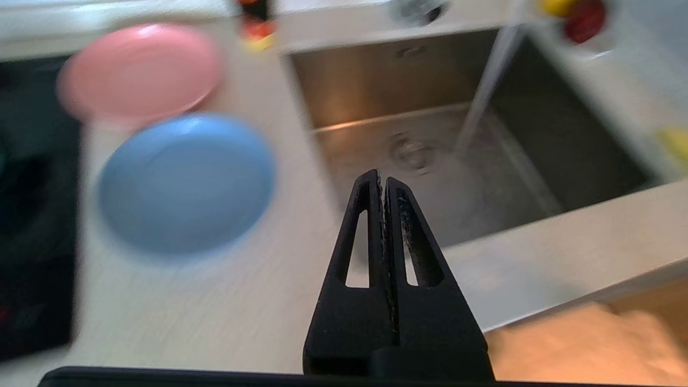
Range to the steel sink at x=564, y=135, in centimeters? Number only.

65.4

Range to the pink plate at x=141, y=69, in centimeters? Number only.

51.8

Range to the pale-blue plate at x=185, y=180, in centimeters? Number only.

43.8

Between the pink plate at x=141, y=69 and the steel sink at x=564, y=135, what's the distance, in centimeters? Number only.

74.1

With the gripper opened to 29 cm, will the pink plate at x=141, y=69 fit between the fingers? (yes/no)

yes

